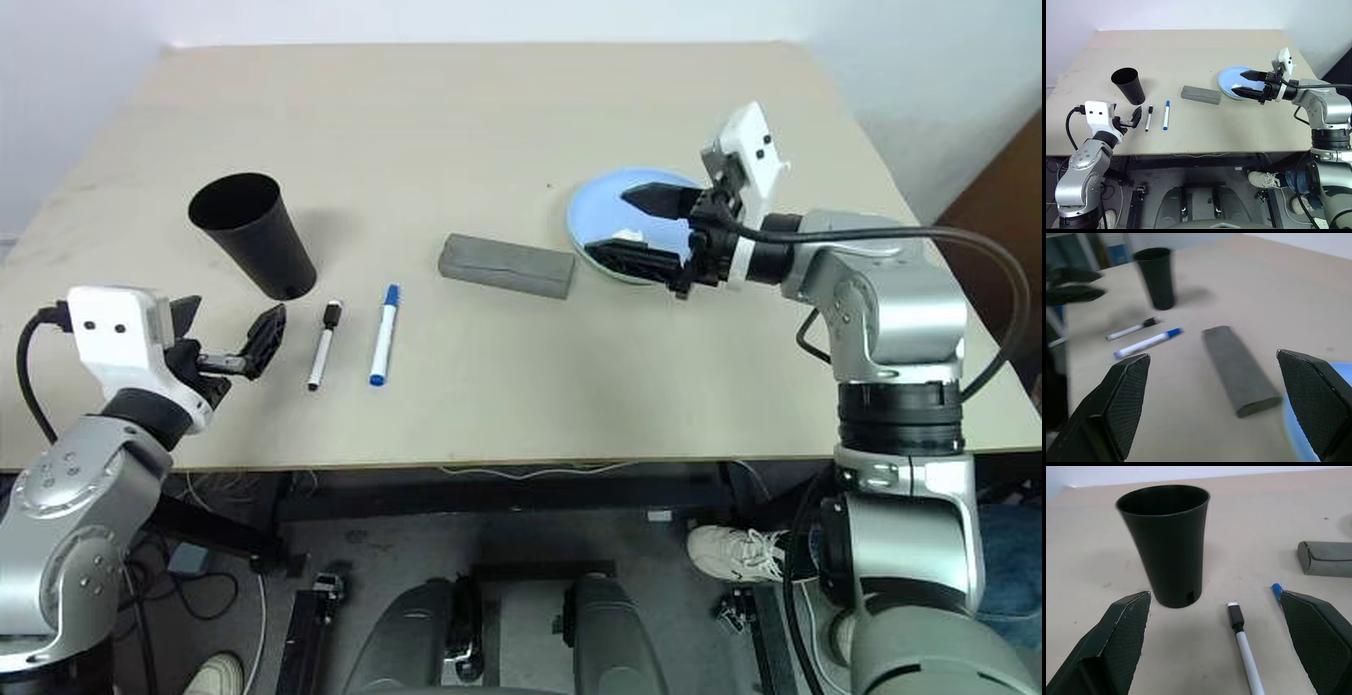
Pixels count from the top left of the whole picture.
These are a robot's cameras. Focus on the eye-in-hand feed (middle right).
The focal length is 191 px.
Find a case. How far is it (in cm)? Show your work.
Location: (1237, 369)
Opposite edges: (1220, 377), (1255, 360)
Span in pixels = √((1255 - 1220)² + (377 - 360)²) = 39 px
Real span ≈ 5.6 cm
Depth = focal length × real span / span in pixels = 191 × 5.6 / 39 = 27.4 cm
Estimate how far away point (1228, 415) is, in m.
0.233
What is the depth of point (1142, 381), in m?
0.092
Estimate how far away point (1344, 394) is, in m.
0.059
